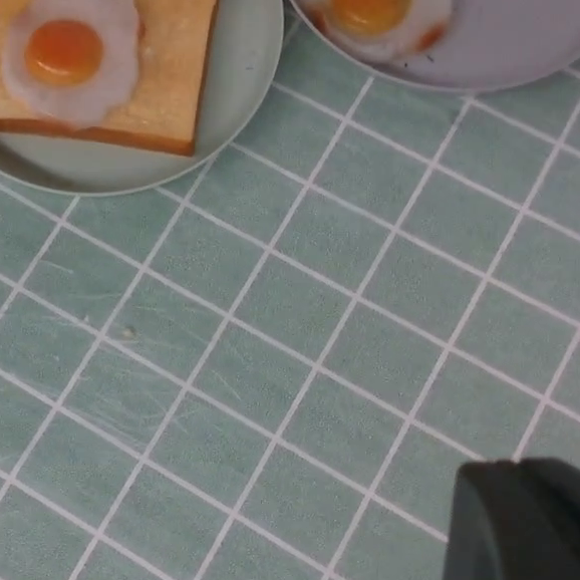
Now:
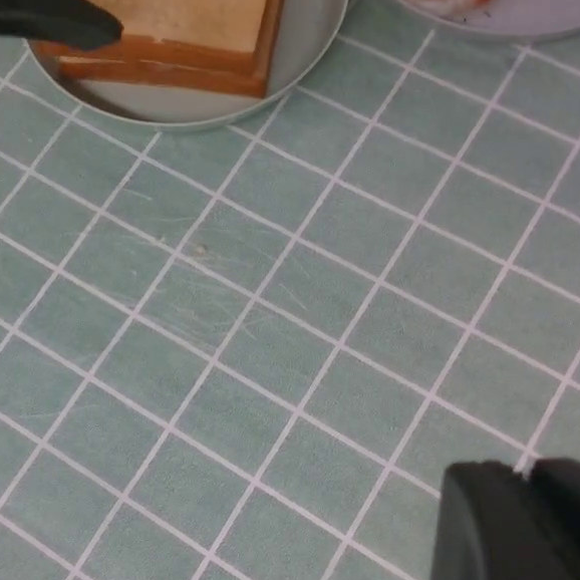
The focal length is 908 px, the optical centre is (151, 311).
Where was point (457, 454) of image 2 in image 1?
[396, 557]
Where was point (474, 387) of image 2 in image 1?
[413, 484]
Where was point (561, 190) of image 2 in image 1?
[504, 262]
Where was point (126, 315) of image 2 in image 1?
[49, 407]
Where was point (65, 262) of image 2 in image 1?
out of view
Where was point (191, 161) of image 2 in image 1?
[114, 228]
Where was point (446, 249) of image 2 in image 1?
[385, 329]
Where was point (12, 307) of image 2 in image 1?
out of view
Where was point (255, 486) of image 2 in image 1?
out of view
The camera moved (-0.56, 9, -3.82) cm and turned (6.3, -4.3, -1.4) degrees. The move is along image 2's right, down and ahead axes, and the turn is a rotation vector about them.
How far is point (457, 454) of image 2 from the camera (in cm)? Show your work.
In image 1: (396, 557)
Lens distortion: small
Corrected for the turn = (396, 557) rotated by (-6.3, 4.3, 1.4) degrees = (474, 683)
Shift in y = 683 − 454 = 229 px
Pixels from centre = 683 − 311 = 372 px
Depth = (focal length × move down − pixels from centre × move ahead) ÷ shift = (908 × 9 − 372 × (-3.82)) ÷ 229 = (8172 − (-1421.04)) ÷ 229 = 9593.04 ÷ 229 = 41.9 cm
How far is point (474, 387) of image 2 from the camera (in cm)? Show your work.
In image 1: (413, 484)
Lens distortion: small
Corrected for the turn = (413, 484) rotated by (-6.3, 4.3, 1.4) degrees = (492, 604)
Shift in y = 604 − 387 = 217 px
Pixels from centre = 604 − 311 = 293 px
Depth = (focal length × move down − pixels from centre × move ahead) ÷ shift = (908 × 9 − 293 × (-3.82)) ÷ 217 = (8172 − (-1119.26)) ÷ 217 = 9291.26 ÷ 217 = 42.8 cm
